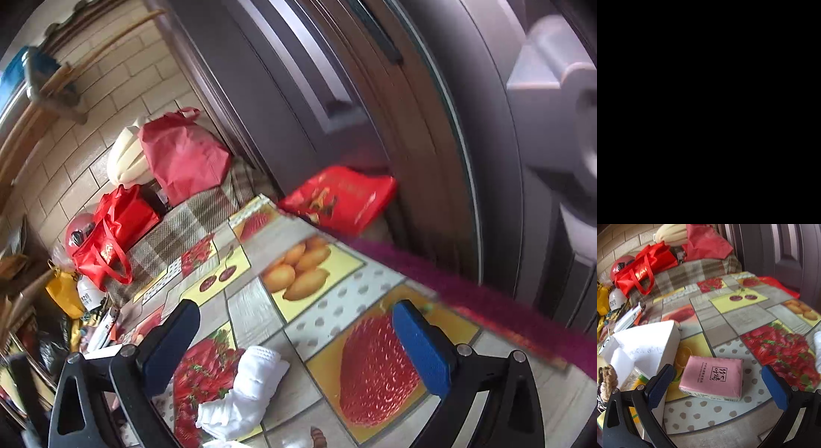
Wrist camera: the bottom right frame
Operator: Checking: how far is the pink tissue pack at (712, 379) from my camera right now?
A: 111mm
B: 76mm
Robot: A
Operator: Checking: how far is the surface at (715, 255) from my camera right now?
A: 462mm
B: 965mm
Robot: A
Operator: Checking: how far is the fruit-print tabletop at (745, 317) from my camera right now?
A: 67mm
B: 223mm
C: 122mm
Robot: B
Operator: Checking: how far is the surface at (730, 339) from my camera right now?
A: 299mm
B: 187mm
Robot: B
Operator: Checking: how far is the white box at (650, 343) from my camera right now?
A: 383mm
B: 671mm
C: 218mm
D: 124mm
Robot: C
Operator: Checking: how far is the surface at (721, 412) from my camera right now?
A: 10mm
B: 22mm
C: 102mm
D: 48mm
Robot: C
